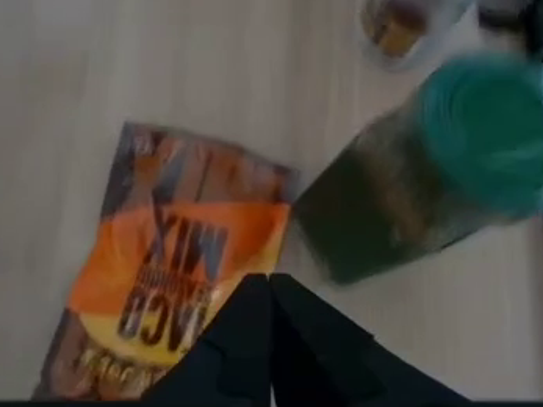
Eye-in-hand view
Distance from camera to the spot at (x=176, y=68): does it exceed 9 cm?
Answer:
Yep.
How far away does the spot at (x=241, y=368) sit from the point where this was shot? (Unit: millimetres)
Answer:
65 mm.
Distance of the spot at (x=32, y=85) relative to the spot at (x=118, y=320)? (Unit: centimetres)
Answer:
25.7 cm.
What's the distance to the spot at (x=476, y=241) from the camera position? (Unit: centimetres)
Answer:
40.8 cm.
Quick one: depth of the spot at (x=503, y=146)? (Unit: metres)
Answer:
0.161 m.
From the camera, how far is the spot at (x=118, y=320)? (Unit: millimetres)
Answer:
185 mm.
